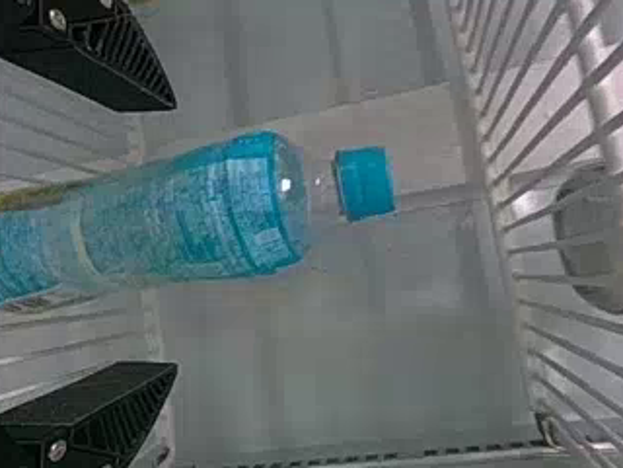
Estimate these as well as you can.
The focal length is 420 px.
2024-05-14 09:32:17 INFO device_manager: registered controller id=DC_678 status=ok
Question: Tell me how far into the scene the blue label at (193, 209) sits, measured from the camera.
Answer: about 0.170 meters

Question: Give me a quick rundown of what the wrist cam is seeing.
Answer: A plastic drink bottle with a blue label extends in from the left, between two black gripper fingers. Around it are white wire sides like those of a basket, with a pale grey surface below. A rounded grey object is partly visible behind the wires on the right.

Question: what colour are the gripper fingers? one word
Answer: Black

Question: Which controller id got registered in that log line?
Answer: The registered controller id is DC_678.

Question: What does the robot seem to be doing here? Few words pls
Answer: Picking or placing a bottle

